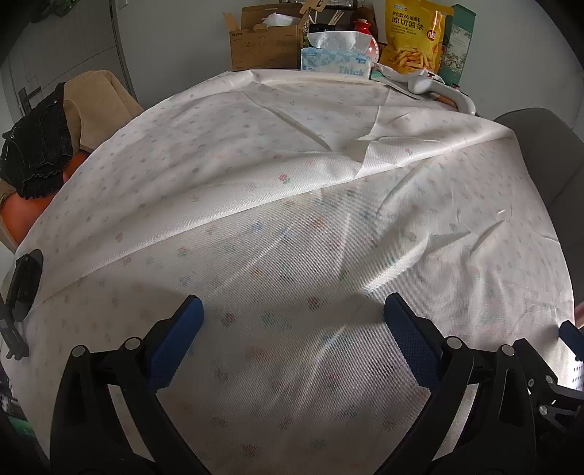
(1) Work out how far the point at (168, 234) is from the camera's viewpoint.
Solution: 5.4 inches
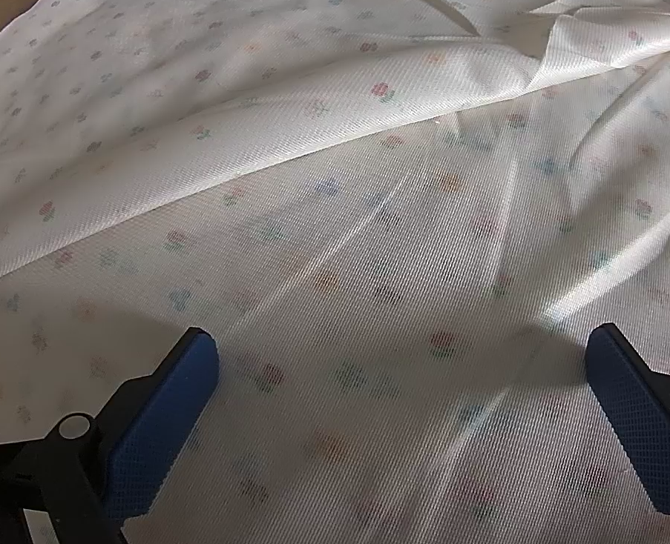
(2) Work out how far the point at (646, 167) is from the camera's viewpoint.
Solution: 5.2 inches
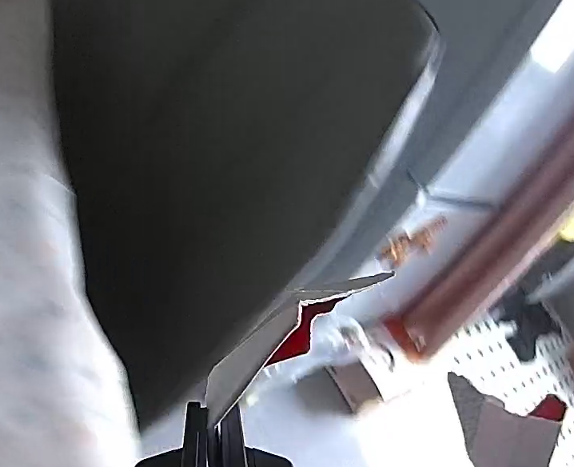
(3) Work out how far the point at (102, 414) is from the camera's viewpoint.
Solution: 6.3 inches
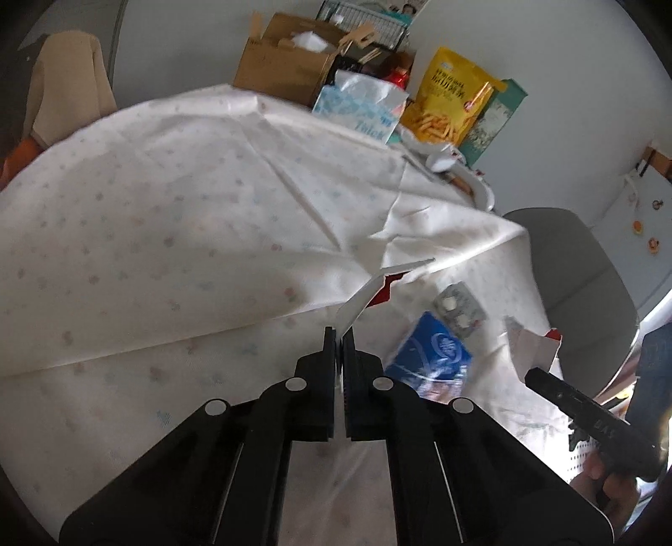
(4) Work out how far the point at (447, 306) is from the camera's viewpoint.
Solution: 7.3 inches
